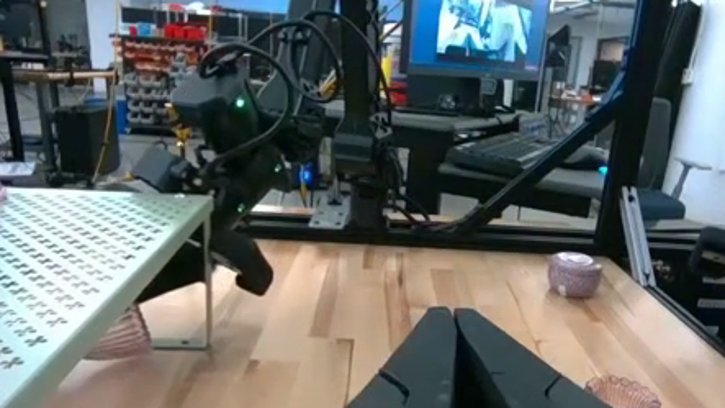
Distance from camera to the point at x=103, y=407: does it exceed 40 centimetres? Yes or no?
no
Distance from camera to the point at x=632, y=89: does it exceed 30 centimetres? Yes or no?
yes
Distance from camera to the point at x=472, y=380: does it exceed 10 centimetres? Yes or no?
no
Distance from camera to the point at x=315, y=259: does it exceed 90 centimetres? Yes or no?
no
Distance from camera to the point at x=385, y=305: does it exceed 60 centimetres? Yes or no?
no
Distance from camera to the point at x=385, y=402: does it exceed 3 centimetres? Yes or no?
yes
